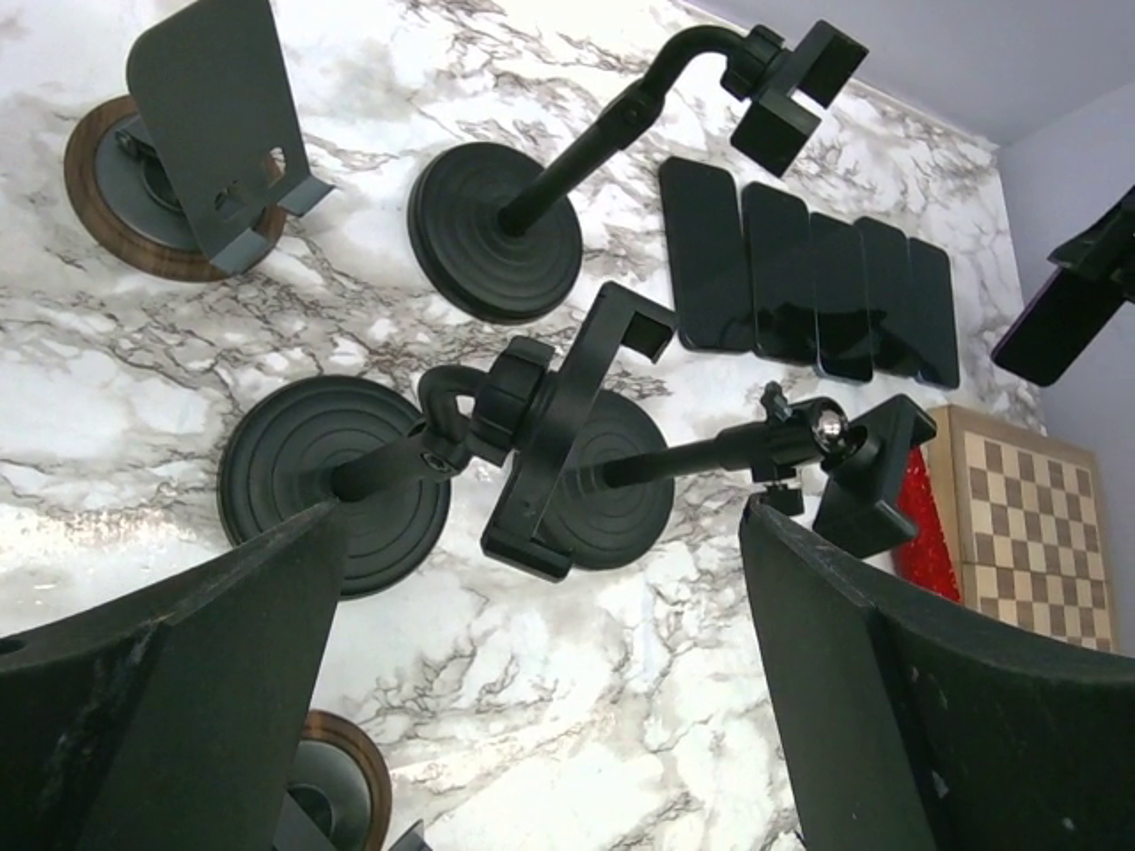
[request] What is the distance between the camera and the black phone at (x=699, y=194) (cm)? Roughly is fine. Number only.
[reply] 52
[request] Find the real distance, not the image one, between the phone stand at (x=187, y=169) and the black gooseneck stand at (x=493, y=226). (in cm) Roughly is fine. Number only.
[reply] 18
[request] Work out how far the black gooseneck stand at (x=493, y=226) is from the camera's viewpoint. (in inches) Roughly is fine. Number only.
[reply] 16
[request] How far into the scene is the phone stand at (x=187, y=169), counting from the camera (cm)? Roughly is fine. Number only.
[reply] 26
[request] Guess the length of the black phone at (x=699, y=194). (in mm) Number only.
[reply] 147
